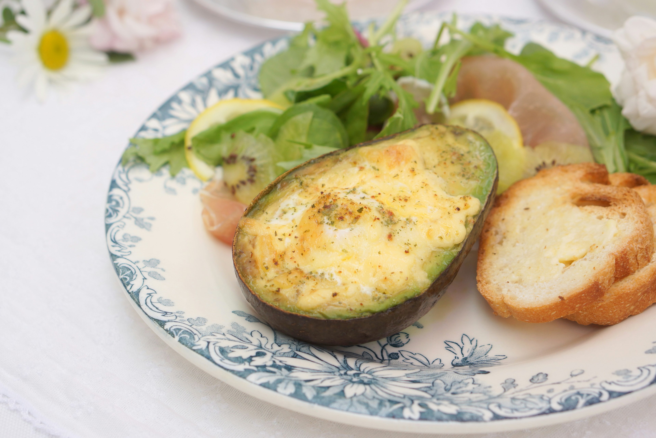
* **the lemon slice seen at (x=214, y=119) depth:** 31.2 centimeters
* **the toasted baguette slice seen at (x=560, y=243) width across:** 6.7 centimeters
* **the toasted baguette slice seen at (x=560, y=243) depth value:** 25.2 centimeters
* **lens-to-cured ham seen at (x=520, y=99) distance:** 31.1 centimeters
